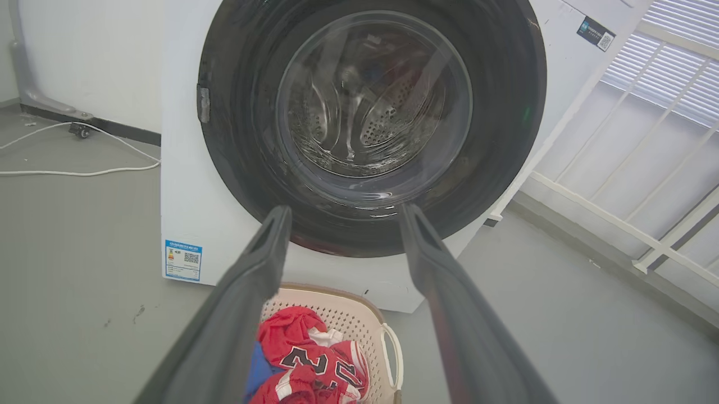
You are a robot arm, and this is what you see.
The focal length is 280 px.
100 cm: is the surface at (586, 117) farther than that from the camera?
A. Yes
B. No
A.
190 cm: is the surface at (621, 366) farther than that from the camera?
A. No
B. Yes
A.
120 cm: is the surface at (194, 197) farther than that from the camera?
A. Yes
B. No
B.
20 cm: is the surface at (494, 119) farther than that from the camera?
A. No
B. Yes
B.
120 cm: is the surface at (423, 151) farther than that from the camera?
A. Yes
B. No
B.
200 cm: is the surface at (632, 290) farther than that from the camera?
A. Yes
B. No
B.
